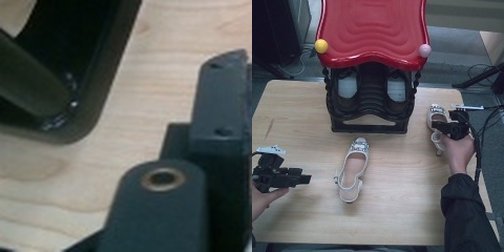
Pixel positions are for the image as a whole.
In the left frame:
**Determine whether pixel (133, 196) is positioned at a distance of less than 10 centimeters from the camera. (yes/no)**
Yes

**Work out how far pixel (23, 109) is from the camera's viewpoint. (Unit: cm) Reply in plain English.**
Pixel (23, 109) is at a depth of 20.1 centimeters.

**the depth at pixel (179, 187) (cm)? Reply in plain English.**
In camera coordinates, pixel (179, 187) has a depth of 7.1 centimeters.

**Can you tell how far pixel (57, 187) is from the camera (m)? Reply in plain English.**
Pixel (57, 187) appears at a camera distance of 0.196 meters.

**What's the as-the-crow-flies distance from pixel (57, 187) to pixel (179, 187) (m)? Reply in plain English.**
The estimated distance from pixel (179, 187) to pixel (57, 187) is 0.129 meters.

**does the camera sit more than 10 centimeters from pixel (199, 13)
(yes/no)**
Yes

